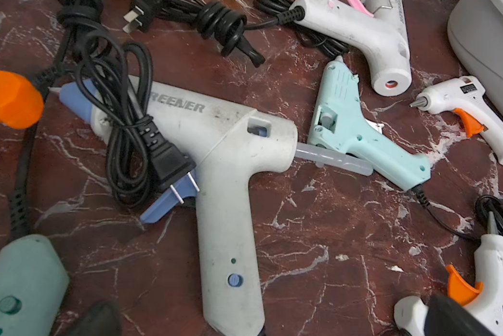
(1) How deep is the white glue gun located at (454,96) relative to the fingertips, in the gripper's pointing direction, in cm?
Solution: Approximately 27.8 cm.
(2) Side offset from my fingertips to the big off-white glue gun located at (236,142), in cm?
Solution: 2.5 cm to the left.
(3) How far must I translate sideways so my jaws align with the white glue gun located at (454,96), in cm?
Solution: 20.5 cm to the right.
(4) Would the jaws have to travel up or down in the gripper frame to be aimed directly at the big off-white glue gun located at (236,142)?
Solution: Down.
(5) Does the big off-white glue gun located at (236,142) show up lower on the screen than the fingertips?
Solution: No.
